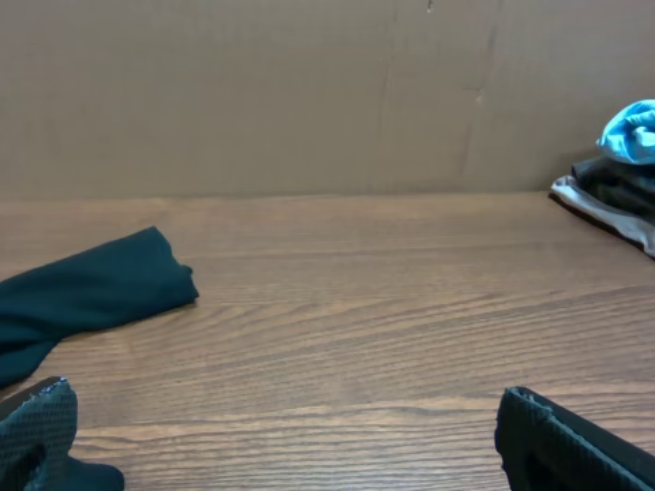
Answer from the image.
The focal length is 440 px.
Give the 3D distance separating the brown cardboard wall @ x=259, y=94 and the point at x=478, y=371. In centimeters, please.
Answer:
Around 40.9 cm
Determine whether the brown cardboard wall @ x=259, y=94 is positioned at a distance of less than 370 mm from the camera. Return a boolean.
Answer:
False
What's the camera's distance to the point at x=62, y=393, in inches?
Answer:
Around 3.4 in
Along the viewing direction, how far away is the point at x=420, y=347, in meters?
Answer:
Around 0.378 m
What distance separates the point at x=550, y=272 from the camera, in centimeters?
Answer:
Around 50.7 cm
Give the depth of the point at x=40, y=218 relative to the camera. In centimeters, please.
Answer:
Around 51.2 cm
